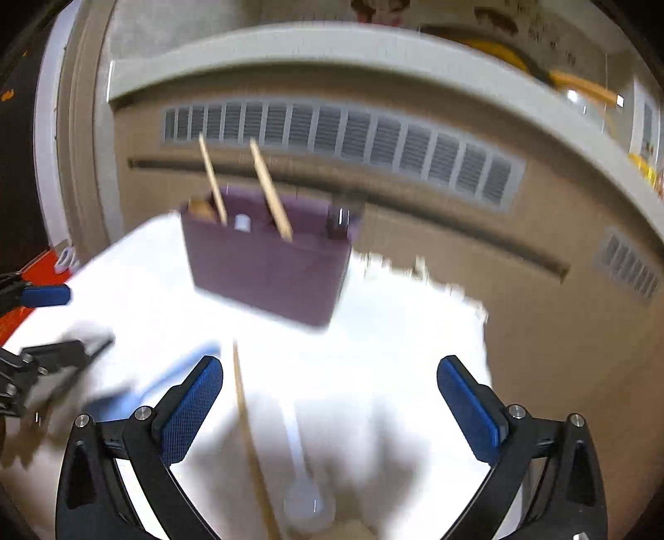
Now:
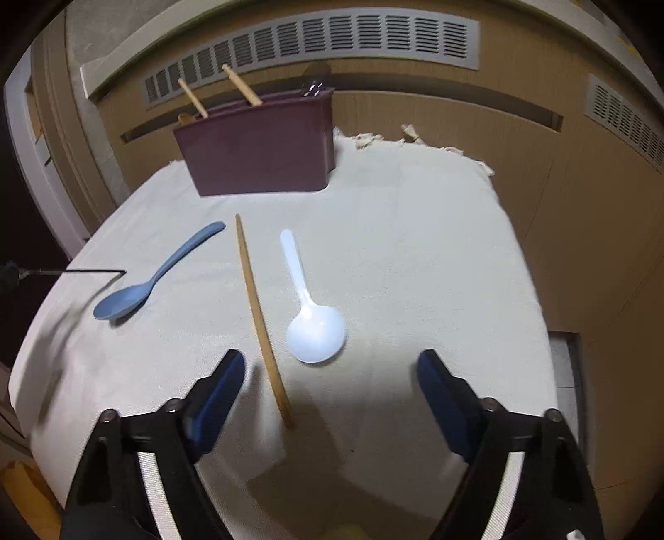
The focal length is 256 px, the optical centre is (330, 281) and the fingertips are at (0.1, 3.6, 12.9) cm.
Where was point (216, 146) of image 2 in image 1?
[224, 252]
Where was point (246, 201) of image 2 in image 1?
[244, 317]
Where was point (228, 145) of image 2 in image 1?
[236, 257]
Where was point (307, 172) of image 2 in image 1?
[312, 311]
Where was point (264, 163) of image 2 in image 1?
[269, 290]
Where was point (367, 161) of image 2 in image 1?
[372, 294]
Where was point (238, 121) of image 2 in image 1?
[252, 242]
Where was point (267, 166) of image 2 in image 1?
[272, 293]
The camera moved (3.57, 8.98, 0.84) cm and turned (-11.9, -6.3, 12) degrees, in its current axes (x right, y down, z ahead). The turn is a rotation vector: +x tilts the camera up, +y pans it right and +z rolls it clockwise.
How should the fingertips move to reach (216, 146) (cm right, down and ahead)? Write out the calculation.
In image 1: (224, 252)
Lens distortion: too large to triangulate
Estimated depth ≈ 23.3 cm
Right of the camera ≈ -12.5 cm
Down from the camera ≈ -14.8 cm
Offset = (right, down, depth) − fingertips = (-12.5, -14.8, 23.3) − (0.1, 3.6, 12.9) = (-12.6, -18.4, 10.4) cm
Between the fingers? no
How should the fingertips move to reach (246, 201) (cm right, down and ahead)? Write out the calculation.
In image 1: (244, 317)
Lens distortion: too large to triangulate
Estimated depth ≈ 26.5 cm
Right of the camera ≈ -9.4 cm
Down from the camera ≈ -8.9 cm
Offset = (right, down, depth) − fingertips = (-9.4, -8.9, 26.5) − (0.1, 3.6, 12.9) = (-9.5, -12.5, 13.6) cm
Between the fingers? no
